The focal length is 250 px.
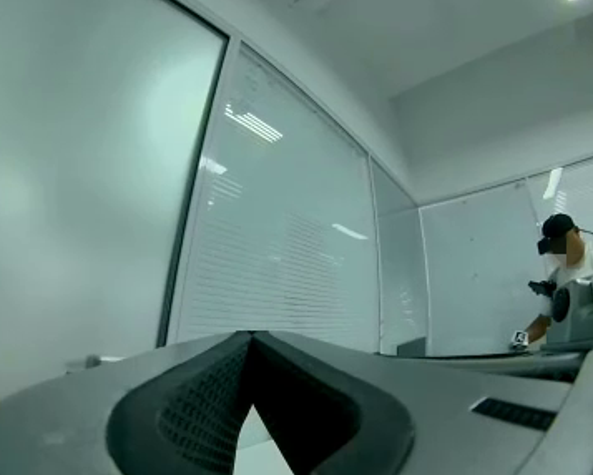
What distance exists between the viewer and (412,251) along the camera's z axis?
227.8 cm

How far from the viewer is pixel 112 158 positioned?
521 mm

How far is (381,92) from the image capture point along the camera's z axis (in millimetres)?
2610

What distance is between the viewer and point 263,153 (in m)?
0.96

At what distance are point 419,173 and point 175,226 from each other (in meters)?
2.77

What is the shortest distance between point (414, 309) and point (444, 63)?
263.9 cm

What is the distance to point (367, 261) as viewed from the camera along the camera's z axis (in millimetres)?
1521

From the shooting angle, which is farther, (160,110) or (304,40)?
(304,40)

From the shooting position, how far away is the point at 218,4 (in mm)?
861

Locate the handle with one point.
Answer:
[88, 362]

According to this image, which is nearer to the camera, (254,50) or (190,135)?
(190,135)

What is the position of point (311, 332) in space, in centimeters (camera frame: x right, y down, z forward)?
(6.9, 39.5, 103.5)

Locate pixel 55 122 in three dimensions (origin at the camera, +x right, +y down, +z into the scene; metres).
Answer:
(-0.585, -0.279, 0.402)

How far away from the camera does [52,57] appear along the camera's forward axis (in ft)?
1.23

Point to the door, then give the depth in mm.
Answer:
(27, 236), 354 mm

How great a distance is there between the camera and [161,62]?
0.65 meters

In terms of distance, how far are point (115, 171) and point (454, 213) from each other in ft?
9.37

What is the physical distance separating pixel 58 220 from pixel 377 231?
166.9 centimetres

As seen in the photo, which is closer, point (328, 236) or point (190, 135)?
point (190, 135)
